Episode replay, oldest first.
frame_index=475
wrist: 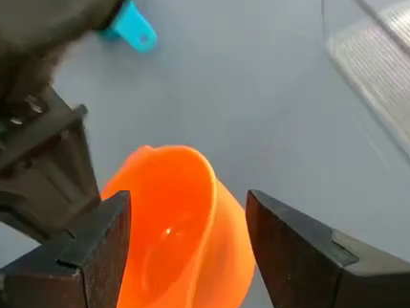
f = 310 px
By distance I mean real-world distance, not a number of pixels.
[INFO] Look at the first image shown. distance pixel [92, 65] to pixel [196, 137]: 17.4 centimeters
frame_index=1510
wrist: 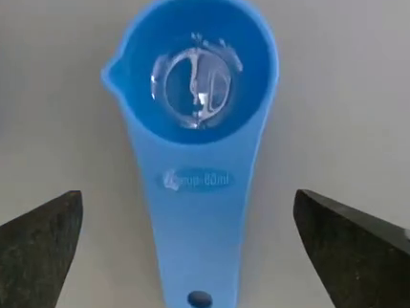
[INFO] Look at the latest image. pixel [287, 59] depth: 13.2 centimeters
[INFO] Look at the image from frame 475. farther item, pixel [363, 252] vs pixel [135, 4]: Pixel [135, 4]
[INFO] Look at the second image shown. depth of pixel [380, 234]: 8.0 centimeters
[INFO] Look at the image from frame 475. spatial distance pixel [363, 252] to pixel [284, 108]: 22.5 centimeters
